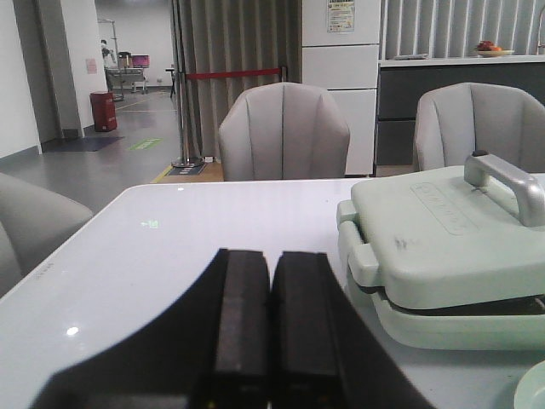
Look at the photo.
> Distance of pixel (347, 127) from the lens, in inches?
59.3 in
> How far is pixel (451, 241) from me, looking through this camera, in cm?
37.8 cm
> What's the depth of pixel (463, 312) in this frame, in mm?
351 mm
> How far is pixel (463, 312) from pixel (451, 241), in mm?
62 mm
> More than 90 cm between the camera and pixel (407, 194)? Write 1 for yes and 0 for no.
0
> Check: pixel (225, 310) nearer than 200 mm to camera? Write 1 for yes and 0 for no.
1
